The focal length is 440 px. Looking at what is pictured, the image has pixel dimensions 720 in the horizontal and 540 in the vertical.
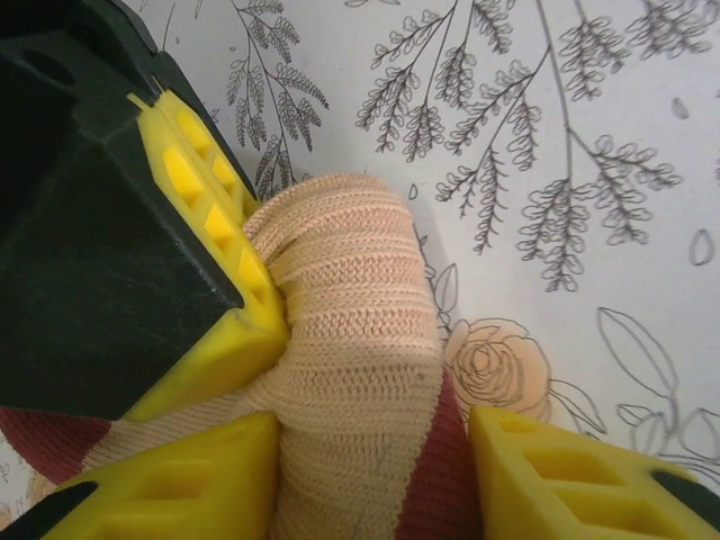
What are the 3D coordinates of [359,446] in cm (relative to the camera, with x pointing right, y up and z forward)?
(-0.1, -3.0, 7.6)

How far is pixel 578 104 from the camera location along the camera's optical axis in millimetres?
99

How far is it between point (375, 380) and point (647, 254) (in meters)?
0.062

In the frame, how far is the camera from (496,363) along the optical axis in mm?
102

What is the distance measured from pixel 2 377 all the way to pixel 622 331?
115 mm

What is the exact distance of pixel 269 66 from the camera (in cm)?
14.9

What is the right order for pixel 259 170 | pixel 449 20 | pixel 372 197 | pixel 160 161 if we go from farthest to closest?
pixel 259 170, pixel 449 20, pixel 372 197, pixel 160 161

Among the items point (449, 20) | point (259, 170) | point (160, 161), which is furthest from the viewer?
point (259, 170)

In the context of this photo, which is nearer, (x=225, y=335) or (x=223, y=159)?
(x=225, y=335)

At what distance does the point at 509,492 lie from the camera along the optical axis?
0.066 meters

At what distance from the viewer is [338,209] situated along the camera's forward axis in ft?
0.291

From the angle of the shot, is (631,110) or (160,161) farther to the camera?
(631,110)

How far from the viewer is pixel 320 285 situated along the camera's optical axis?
3.27 inches

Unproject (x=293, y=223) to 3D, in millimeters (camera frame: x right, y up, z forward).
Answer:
(-14, 10, 90)

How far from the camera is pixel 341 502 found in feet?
0.253

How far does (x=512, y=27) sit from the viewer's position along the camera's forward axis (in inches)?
4.27

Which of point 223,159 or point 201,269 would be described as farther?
point 223,159

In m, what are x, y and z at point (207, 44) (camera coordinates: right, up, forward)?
(-0.060, 0.086, 0.166)

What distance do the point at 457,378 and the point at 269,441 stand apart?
0.157 ft

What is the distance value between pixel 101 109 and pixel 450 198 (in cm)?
7.8

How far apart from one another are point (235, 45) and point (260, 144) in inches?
1.69

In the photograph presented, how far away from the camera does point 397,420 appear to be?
76mm
